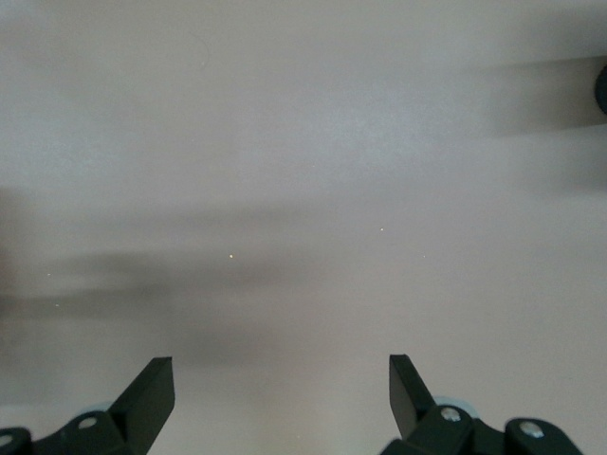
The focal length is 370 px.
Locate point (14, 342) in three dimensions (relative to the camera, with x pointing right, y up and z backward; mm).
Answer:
(-509, -199, -636)

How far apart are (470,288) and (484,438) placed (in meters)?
0.544

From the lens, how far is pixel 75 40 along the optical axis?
550 mm

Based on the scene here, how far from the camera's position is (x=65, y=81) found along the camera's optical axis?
560 mm

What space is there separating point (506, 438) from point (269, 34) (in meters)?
0.573

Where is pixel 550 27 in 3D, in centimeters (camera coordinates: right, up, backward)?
(35.5, 29.3, -52.8)

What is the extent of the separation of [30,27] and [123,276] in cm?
40.3

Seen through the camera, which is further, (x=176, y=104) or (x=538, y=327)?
(x=538, y=327)

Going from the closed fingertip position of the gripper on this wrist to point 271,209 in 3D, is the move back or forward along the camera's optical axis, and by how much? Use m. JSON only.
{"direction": "forward", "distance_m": 0.421}

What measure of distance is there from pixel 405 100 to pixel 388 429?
1.830 feet

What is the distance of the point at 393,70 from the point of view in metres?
0.545

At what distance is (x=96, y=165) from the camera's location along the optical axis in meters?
0.581

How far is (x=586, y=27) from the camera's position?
0.526m

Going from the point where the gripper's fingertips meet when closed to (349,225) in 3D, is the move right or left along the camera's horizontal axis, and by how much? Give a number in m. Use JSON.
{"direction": "right", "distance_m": 0.080}

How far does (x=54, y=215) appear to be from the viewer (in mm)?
596

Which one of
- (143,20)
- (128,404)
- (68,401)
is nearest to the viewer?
(128,404)

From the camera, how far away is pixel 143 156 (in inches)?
22.71

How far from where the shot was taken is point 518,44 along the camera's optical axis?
1.750 ft

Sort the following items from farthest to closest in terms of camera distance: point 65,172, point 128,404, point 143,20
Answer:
1. point 65,172
2. point 143,20
3. point 128,404

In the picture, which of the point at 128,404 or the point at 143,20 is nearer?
the point at 128,404

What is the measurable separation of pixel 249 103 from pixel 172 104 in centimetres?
12.1

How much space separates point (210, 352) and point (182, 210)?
24.6 cm

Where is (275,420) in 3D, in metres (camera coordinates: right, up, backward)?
(-0.054, -0.340, -0.647)

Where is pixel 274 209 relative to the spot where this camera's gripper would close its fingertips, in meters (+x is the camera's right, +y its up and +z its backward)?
(-0.039, 0.090, -0.421)

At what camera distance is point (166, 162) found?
577 millimetres

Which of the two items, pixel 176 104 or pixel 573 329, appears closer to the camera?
pixel 176 104

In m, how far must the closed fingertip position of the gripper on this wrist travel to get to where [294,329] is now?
0.466
